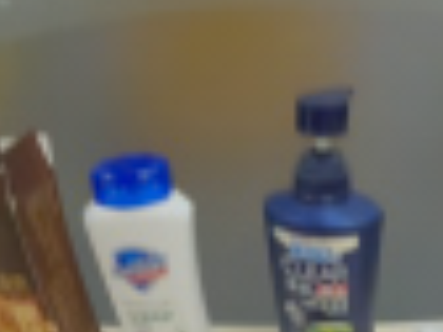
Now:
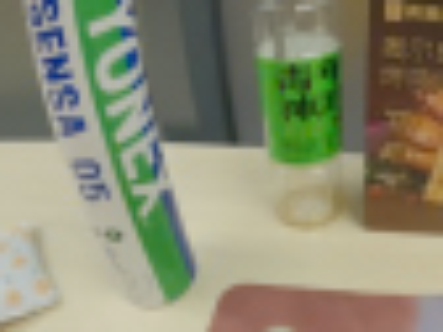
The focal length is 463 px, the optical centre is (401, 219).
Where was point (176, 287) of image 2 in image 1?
out of view
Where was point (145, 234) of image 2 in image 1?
out of view
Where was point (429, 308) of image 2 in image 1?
out of view
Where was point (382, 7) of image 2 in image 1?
out of view
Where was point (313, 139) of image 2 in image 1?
out of view
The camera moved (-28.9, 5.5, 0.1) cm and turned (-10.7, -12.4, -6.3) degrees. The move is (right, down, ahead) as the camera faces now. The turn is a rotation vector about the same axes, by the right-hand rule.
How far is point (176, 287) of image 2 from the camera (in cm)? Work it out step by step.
Same point in image 1: out of view, so can't triangulate
Depth ≈ 30.1 cm
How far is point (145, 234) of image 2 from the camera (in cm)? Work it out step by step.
Same point in image 1: out of view, so can't triangulate
Depth ≈ 26.2 cm
